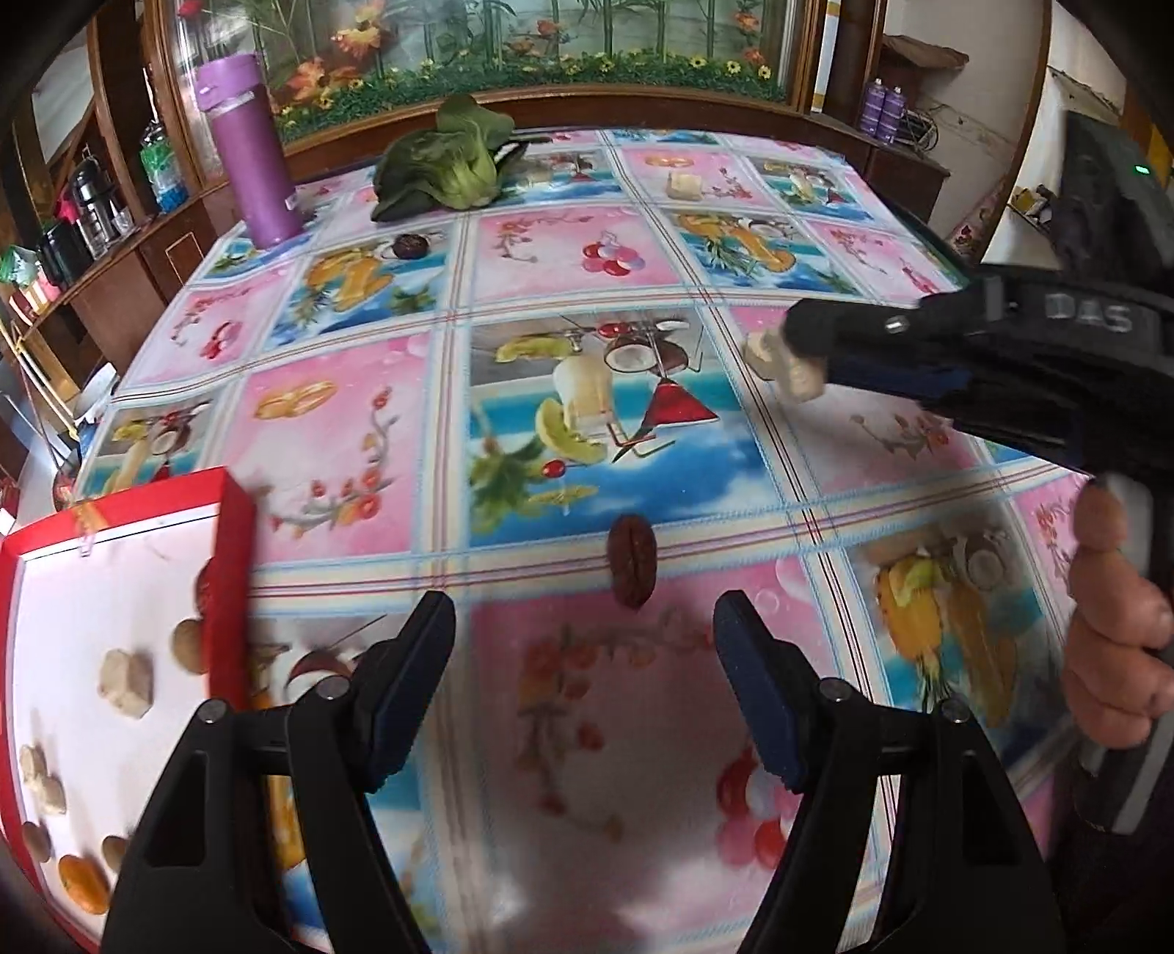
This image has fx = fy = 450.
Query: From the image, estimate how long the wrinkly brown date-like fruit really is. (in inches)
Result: 1.3
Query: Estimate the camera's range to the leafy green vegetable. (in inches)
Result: 10.8
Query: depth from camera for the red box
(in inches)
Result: 5.3
